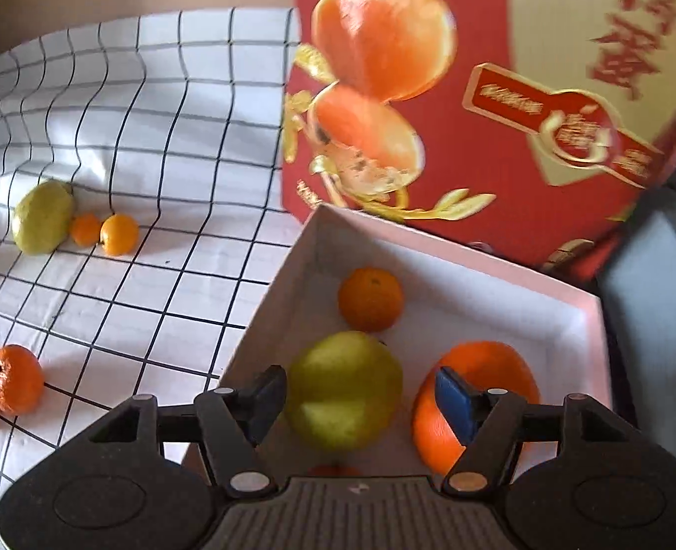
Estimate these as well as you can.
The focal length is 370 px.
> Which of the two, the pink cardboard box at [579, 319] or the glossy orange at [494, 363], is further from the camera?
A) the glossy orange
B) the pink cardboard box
B
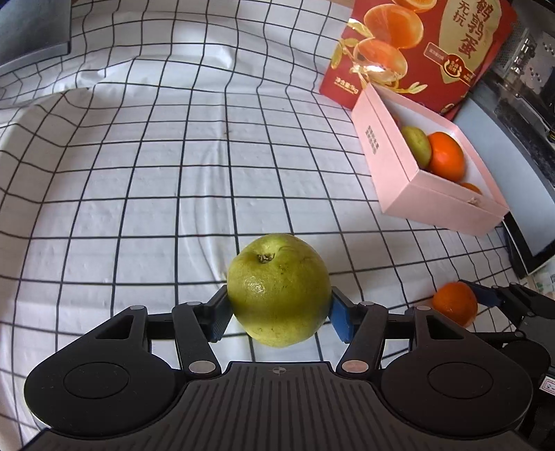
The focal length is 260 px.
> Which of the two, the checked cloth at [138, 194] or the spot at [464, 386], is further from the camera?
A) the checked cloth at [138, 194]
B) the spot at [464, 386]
A
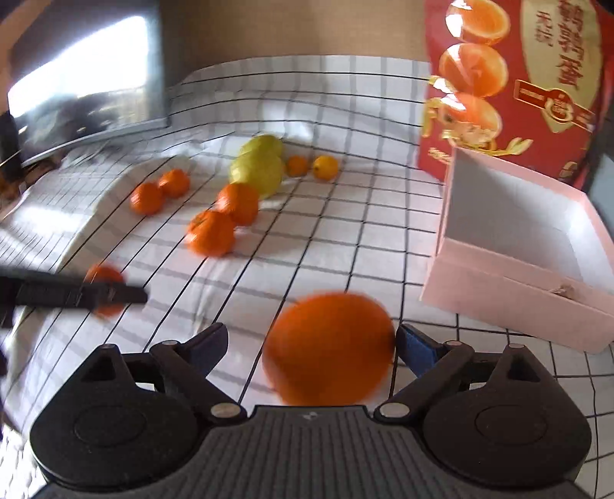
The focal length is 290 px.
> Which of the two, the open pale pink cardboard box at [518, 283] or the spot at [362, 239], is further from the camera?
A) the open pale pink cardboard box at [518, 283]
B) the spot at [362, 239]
B
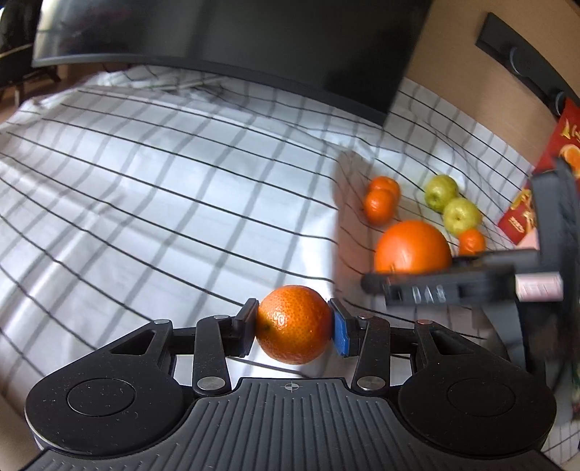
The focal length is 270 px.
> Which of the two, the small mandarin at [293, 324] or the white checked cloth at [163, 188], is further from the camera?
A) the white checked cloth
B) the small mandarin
A
